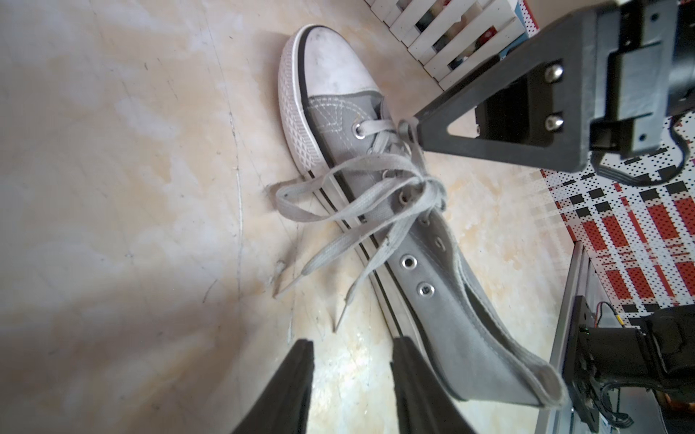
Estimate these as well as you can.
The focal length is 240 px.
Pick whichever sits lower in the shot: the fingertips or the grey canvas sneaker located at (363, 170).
The fingertips.
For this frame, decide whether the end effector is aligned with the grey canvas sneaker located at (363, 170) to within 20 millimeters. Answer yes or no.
No.
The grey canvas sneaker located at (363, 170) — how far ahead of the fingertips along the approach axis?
7.2 centimeters.
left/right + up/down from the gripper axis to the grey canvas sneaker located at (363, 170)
Right 0.7 centimeters and up 4.6 centimeters.
